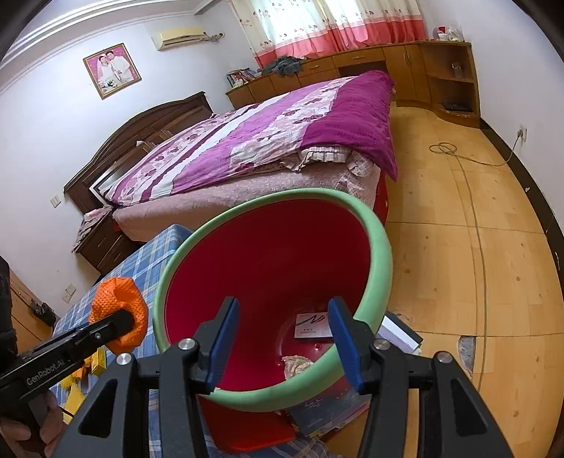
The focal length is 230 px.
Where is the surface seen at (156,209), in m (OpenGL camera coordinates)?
(-0.632, 0.109, -1.004)

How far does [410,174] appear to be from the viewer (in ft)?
3.663

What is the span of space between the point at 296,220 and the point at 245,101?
3298 millimetres

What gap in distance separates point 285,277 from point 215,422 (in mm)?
241

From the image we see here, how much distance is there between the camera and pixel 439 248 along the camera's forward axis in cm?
72.3

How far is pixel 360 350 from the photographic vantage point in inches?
2.71

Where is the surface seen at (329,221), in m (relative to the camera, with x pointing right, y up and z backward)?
(0.054, 0.009, -0.250)

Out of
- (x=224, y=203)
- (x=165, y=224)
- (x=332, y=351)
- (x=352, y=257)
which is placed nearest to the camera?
(x=332, y=351)

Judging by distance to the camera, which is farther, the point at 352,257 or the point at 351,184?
the point at 351,184

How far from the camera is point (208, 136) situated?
1.637 meters

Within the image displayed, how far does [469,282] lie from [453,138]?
4.256 ft

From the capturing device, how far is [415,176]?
1.089m

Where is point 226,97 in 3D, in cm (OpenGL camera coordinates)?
(-84.5, 202.6, -293.7)

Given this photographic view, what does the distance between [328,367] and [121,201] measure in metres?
1.906

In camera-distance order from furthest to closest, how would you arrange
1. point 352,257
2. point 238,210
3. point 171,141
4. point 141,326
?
point 171,141, point 238,210, point 352,257, point 141,326

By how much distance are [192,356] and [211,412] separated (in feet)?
0.557

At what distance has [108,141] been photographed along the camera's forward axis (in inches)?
61.94

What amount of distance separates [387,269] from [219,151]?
0.895m

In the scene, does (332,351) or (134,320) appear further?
(134,320)

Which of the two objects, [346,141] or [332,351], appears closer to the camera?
[332,351]

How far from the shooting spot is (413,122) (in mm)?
1654

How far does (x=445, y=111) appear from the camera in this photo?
4.729 feet

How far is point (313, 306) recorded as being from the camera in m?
0.393
